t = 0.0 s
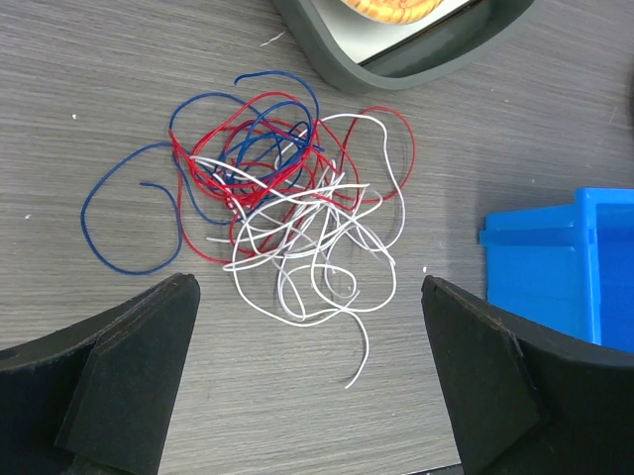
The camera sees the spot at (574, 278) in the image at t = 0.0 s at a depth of 30cm.
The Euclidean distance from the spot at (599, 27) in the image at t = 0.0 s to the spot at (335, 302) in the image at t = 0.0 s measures 47cm.
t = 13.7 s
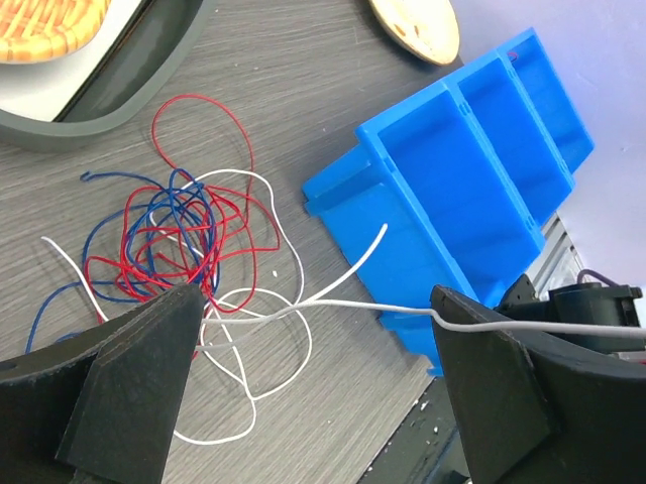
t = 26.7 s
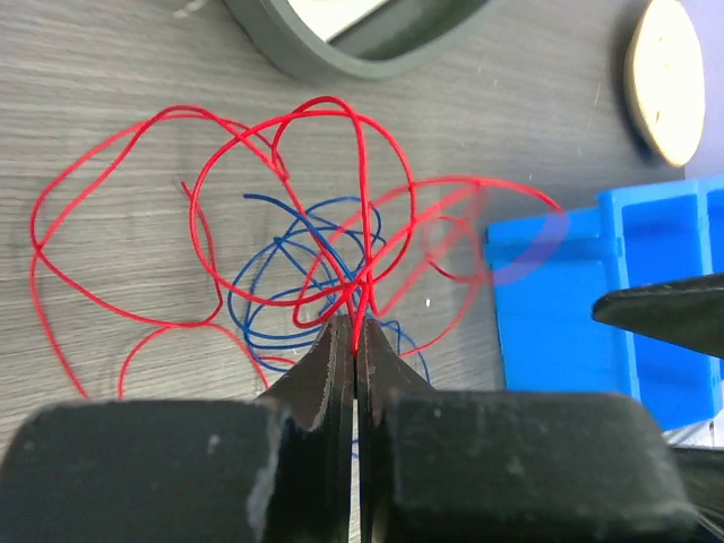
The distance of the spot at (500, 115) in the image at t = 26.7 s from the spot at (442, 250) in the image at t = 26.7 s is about 14cm.
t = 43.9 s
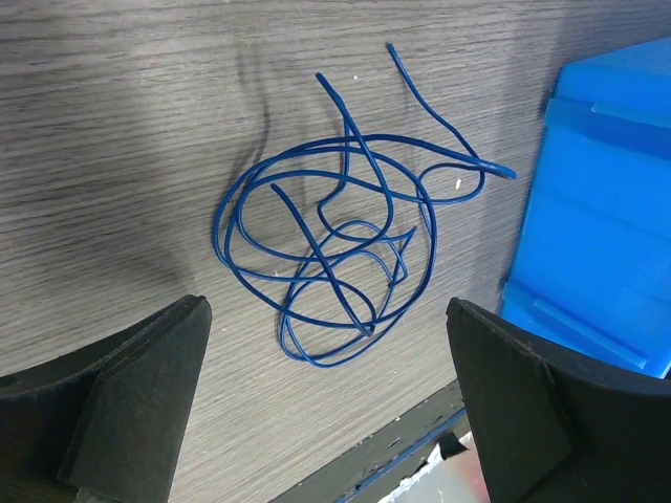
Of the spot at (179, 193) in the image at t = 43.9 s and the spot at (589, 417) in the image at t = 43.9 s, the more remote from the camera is the spot at (179, 193) in the image at t = 43.9 s.
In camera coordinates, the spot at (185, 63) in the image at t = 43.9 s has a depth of 12cm.
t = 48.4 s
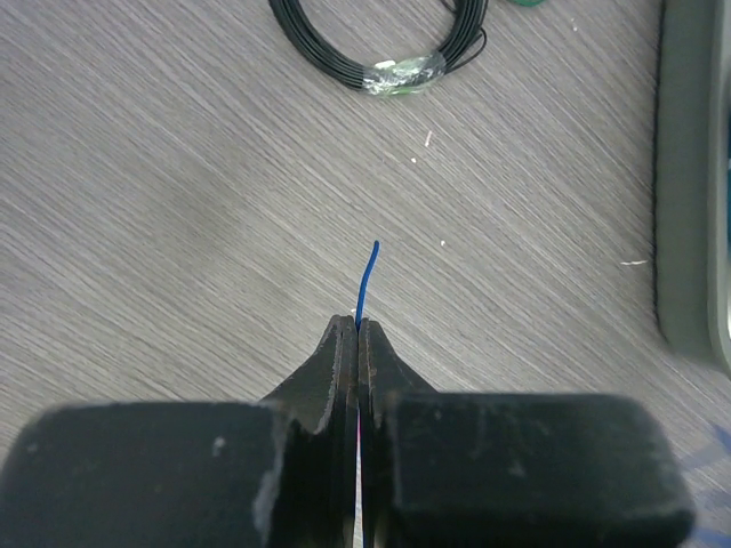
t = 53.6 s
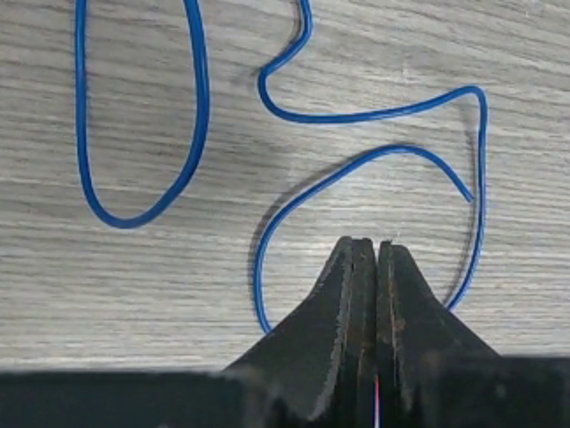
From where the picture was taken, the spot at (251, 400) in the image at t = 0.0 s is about 30cm away.
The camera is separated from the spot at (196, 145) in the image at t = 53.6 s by 16cm.
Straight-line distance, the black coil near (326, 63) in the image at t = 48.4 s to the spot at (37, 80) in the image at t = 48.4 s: 15cm.
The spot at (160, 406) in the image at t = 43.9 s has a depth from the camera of 11cm.
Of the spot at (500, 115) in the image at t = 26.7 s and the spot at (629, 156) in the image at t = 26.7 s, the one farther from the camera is the spot at (629, 156) in the image at t = 26.7 s.
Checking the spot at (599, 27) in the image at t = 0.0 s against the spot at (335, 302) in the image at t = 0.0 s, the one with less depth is the spot at (335, 302) in the image at t = 0.0 s.
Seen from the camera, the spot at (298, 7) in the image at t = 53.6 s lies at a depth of 16cm.
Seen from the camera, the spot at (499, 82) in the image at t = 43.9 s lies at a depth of 21cm.
